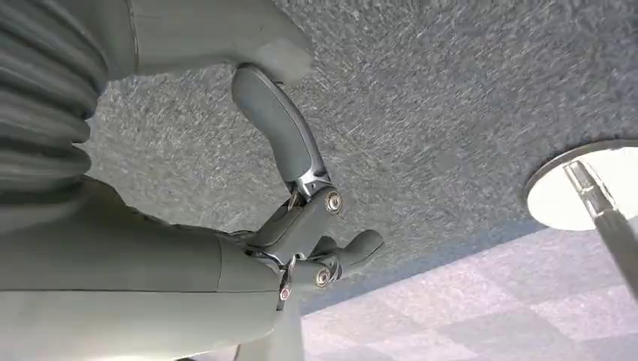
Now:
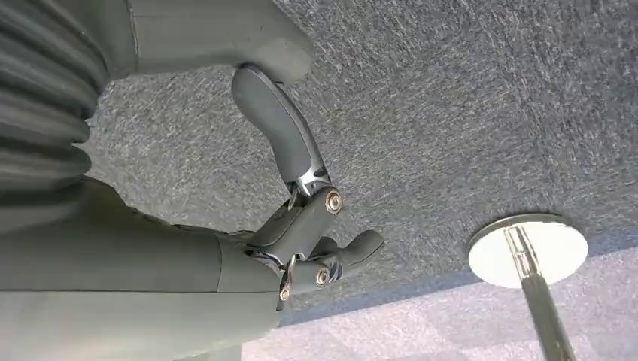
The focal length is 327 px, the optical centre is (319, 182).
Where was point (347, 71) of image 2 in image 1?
[365, 17]
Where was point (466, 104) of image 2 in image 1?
[504, 28]
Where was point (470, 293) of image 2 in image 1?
[533, 243]
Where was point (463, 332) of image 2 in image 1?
[529, 286]
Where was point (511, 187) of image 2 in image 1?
[568, 116]
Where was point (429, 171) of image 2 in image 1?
[471, 113]
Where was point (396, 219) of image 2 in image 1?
[441, 173]
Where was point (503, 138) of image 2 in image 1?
[553, 59]
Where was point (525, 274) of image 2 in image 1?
[597, 212]
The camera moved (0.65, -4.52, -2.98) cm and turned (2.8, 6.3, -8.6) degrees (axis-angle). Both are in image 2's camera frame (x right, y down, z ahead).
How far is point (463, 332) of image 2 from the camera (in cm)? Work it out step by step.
Match in image 1: (529, 286)
Lens distortion: small
Corrected for the turn = (529, 286) rotated by (-2.8, -6.3, 8.6) degrees = (467, 324)
Disparity in y = 324 - 332 = -8 px, too small to triangulate
Estimated depth ≈ 131.1 cm
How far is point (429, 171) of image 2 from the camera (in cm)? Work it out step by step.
Match in image 1: (471, 113)
Lens distortion: small
Corrected for the turn = (471, 113) rotated by (-2.8, -6.3, 8.6) degrees = (435, 152)
Disparity in y = 152 - 171 = -19 px
Pixels from centre = 152 - 182 = -30 px
Depth = (focal length × move down - pixels from centre × move ahead) / disparity = (327 × (-4.52) - (-30) × (-2.98)) / (-19) = (-1478.04 - 89.4) / (-19) = -1567.44 / (-19) = 82.5 cm
